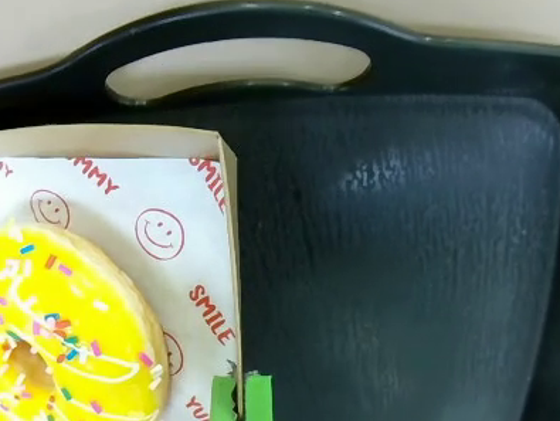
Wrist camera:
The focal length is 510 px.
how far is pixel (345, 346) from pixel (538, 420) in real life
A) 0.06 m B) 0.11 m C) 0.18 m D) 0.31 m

B

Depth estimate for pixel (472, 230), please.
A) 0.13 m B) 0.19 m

B

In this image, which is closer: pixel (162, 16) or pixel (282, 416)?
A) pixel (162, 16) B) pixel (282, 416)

A

